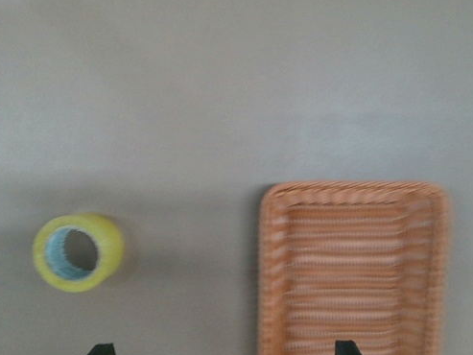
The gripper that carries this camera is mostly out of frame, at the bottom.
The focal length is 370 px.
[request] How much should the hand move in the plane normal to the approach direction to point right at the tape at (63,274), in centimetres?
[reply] To center the tape at (63,274) on the tool axis, the gripper moves 25.3 centimetres to the left and 7.0 centimetres down.
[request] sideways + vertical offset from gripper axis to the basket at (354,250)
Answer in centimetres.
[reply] It's 16.6 centimetres to the right and 3.9 centimetres down.
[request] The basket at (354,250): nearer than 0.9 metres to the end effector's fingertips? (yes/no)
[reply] yes
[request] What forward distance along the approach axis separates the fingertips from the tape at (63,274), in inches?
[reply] 14.2 inches.
